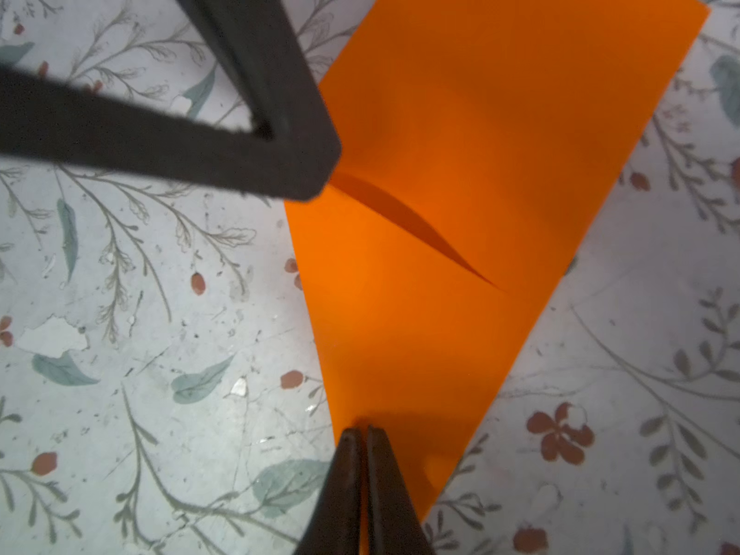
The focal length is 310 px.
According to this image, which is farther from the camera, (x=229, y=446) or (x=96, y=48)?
(x=96, y=48)

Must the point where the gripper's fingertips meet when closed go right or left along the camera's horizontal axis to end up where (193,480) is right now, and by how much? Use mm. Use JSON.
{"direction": "left", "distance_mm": 58}

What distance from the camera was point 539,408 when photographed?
0.095 m

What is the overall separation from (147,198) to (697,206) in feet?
0.633

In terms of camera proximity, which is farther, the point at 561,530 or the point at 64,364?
the point at 64,364

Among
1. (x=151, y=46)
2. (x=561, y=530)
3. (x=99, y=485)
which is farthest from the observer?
(x=151, y=46)

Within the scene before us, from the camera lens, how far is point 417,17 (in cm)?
11.1

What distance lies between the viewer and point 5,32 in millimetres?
148

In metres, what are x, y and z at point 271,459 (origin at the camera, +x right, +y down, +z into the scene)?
(-0.033, 0.056, 0.104)

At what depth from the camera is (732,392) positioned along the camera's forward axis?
0.089 m

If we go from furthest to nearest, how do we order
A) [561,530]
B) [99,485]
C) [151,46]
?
[151,46] > [99,485] > [561,530]

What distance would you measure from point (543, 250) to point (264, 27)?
0.299 feet

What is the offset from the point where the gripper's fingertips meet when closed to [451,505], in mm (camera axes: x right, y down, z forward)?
(27, 16, -1)

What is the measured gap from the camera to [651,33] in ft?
0.330

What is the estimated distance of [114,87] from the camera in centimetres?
13.4

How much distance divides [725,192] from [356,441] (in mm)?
131

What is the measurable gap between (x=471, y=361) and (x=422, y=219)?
44 millimetres

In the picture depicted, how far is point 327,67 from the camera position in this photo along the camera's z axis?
0.394 ft

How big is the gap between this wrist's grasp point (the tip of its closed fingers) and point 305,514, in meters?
0.029

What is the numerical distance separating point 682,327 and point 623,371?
2.1 cm

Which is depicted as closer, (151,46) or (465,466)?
(465,466)

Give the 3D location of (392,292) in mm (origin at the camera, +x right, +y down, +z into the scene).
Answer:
(7, 5, 101)

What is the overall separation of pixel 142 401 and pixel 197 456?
0.095ft

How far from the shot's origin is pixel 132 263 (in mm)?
121

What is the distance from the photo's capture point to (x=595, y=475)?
91mm

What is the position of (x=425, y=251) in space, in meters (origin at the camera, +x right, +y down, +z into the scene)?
(0.018, -0.008, 0.101)

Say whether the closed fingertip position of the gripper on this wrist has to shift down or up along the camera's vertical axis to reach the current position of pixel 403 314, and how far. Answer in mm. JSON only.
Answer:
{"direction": "up", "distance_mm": 37}
